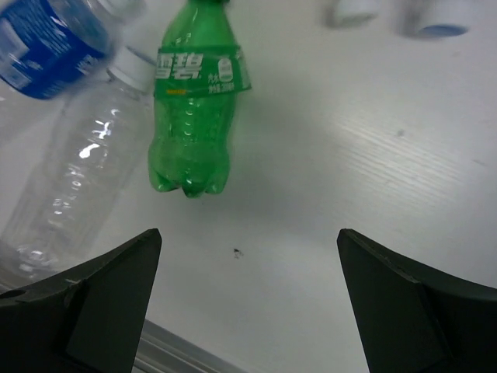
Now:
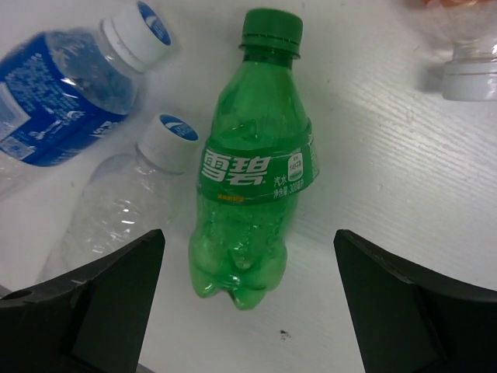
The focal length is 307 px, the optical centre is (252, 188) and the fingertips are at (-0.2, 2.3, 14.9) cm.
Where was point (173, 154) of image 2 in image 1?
[137, 72]
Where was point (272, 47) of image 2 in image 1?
out of view
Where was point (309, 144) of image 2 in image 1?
[237, 58]
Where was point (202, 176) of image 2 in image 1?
[155, 80]
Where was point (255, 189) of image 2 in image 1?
[194, 82]
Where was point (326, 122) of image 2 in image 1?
[259, 56]
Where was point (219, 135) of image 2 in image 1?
[167, 45]
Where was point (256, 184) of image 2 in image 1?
[194, 78]
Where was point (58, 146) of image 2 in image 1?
[49, 76]
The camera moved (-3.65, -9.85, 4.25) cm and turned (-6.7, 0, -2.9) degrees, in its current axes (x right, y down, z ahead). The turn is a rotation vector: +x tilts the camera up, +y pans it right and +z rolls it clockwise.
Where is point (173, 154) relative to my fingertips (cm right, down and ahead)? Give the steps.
In image 1: (137, 72)
Lens distortion: small
Corrected for the turn = (137, 72) rotated by (6.7, 0, 2.9) degrees = (138, 23)
Disparity in y = 23 − 154 = -131 px
Pixels from centre = 23 − 188 = -165 px
Depth = (focal length × move down − pixels from centre × move ahead) ÷ disparity = (307 × (-9.85) − (-165) × 4.25) ÷ (-131) = (-3023.95 − (-701.25)) ÷ (-131) = -2322.7 ÷ (-131) = 17.7 cm
Right of the camera = (x − centre x) × depth ÷ focal length = (173 − 252) × 17.7 ÷ 307 = -4.6 cm
Down from the camera = (y − centre y) × depth ÷ focal length = (154 − 188) × 17.7 ÷ 307 = -2.0 cm
From the fingertips = (right, down, depth) − fingertips = (-4.6, -2.0, 17.7) − (-0.2, 2.3, 14.9) = (-4.4, -4.3, 2.8) cm
If I closed now, would that point be between the fingertips? no
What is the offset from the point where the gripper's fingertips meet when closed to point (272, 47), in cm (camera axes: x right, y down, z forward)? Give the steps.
In image 1: out of view, so can't triangulate
Depth ≈ 15.6 cm
Right of the camera ≈ 1.1 cm
Down from the camera ≈ -7.3 cm
From the fingertips = (right, down, depth) − fingertips = (1.1, -7.3, 15.6) − (-0.2, 2.3, 14.9) = (1.3, -9.6, 0.7) cm
If I closed now, would that point be between the fingertips? no
